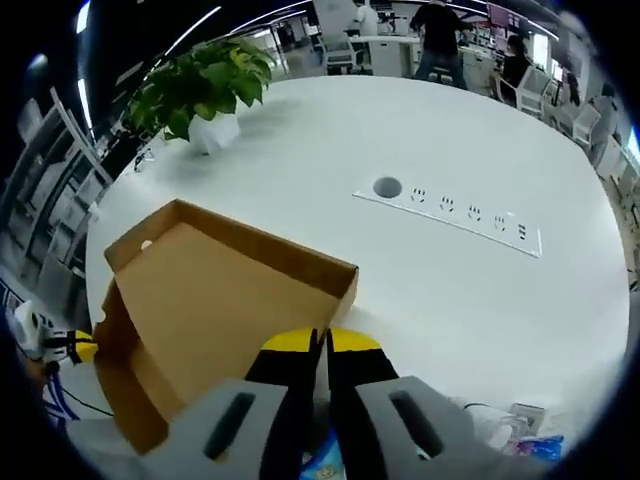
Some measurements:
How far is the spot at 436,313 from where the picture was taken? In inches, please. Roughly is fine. Roughly 7 inches from the viewpoint.
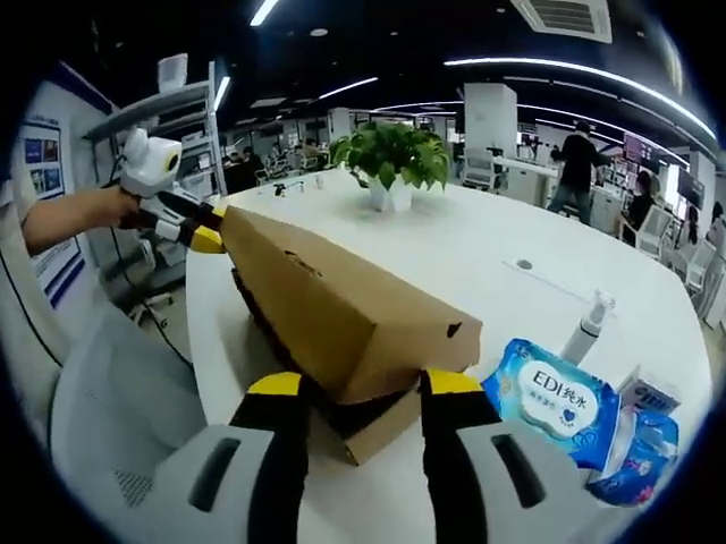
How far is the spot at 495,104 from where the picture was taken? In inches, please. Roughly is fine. Roughly 149 inches from the viewpoint.
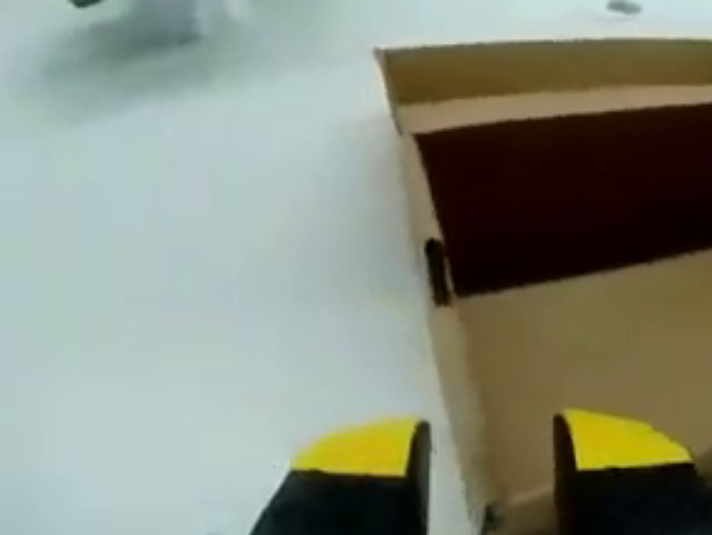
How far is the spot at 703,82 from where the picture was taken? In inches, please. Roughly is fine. Roughly 13 inches from the viewpoint.
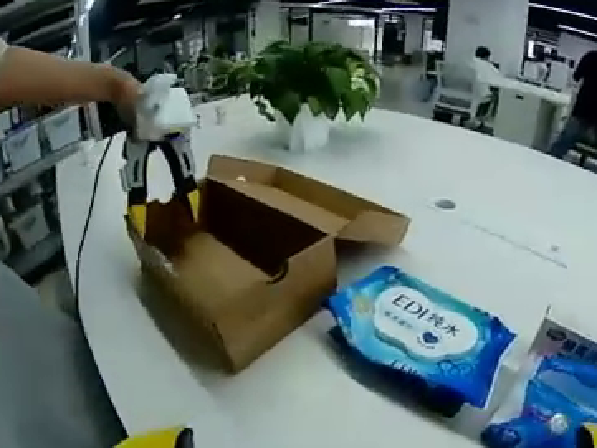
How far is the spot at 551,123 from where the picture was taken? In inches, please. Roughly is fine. Roughly 105 inches from the viewpoint.
